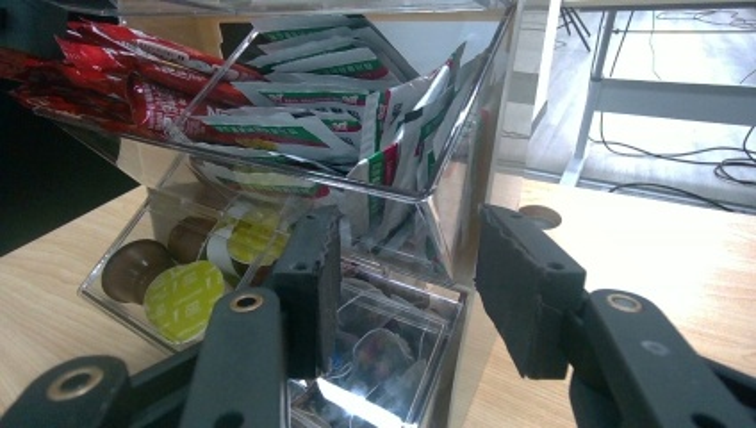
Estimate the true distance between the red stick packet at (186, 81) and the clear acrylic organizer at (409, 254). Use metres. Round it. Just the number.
0.13
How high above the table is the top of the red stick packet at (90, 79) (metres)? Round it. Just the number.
0.23
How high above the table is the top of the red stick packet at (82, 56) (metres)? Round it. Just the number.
0.24
